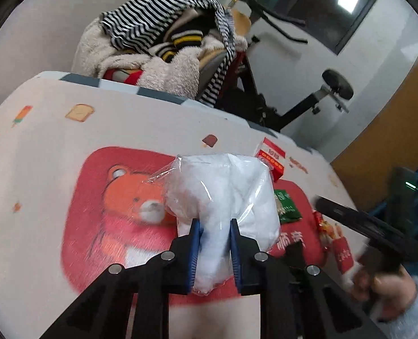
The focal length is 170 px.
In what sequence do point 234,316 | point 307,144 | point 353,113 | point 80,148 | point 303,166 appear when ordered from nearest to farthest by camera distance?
point 234,316, point 80,148, point 303,166, point 353,113, point 307,144

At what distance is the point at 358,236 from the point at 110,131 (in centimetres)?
62.5

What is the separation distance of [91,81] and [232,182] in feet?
1.157

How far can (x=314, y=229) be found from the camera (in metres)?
0.262

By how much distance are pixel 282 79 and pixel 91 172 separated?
1231 millimetres

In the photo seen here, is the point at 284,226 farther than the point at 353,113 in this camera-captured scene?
No

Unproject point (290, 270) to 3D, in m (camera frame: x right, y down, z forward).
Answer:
(0.038, 0.046, 0.065)

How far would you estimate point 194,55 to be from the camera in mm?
420

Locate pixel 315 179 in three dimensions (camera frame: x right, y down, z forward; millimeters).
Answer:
(280, 23, 397)

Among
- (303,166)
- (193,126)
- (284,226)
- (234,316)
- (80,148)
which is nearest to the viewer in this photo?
(234,316)

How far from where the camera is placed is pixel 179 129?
0.280 meters

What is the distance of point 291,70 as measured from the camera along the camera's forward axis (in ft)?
3.127

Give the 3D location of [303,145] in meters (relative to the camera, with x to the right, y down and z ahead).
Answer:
(0.310, -0.081, 0.514)

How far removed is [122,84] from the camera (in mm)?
306

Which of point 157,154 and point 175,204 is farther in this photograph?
point 157,154

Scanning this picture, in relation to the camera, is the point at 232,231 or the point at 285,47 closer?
the point at 232,231

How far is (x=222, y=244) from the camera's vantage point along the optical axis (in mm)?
104

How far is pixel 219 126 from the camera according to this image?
34.2cm

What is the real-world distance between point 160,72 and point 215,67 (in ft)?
0.532

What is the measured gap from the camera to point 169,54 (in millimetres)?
460

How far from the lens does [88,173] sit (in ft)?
0.526

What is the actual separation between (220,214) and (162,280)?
0.062m

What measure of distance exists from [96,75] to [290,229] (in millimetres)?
713
